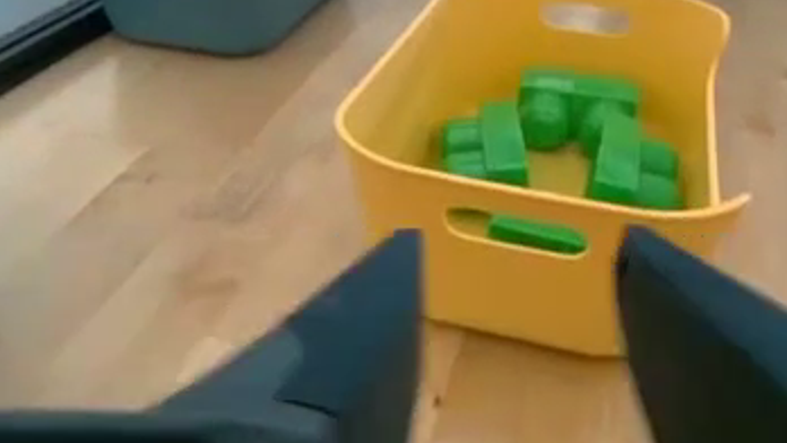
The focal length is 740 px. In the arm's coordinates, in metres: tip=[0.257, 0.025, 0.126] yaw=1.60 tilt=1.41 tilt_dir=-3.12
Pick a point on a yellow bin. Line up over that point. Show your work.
Yellow bin: pixel (505, 23)
Where the gripper would land: below the image
Offset right in the image ~ 0.020 m
Offset up in the image ~ 0.301 m
Image right, in the arm's axes = (cos(yaw), sin(yaw)) = (cos(1.60), sin(1.60)) = (-0.029, 1.000)
Image up, in the arm's axes = (-sin(yaw), cos(yaw)) = (-1.000, -0.029)
Move = offset right * image right + offset up * image up = 0.020 * (-0.029, 1.000) + 0.301 * (-1.000, -0.029) = (-0.302, 0.011) m
Goal = tip + move = (0.257, 0.025) + (-0.302, 0.011) = (-0.045, 0.036) m
Distance to move = sqrt((-0.302)**2 + 0.011**2) = 0.302 m
Lined up to begin with (within 0.02 m)? 0.302 >= 0.02, so no
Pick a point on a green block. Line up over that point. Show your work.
Green block: pixel (509, 229)
Where the gripper would land: below the image
Offset right in the image ~ 0.013 m
Offset up in the image ~ 0.125 m
Image right, in the arm's axes = (cos(yaw), sin(yaw)) = (cos(1.60), sin(1.60)) = (-0.029, 1.000)
Image up, in the arm's axes = (-sin(yaw), cos(yaw)) = (-1.000, -0.029)
Move = offset right * image right + offset up * image up = 0.013 * (-0.029, 1.000) + 0.125 * (-1.000, -0.029) = (-0.125, 0.009) m
Goal = tip + move = (0.257, 0.025) + (-0.125, 0.009) = (0.132, 0.034) m
Distance to move = sqrt((-0.125)**2 + 0.009**2) = 0.125 m
Lined up to begin with (within 0.02 m)? 0.125 >= 0.02, so no
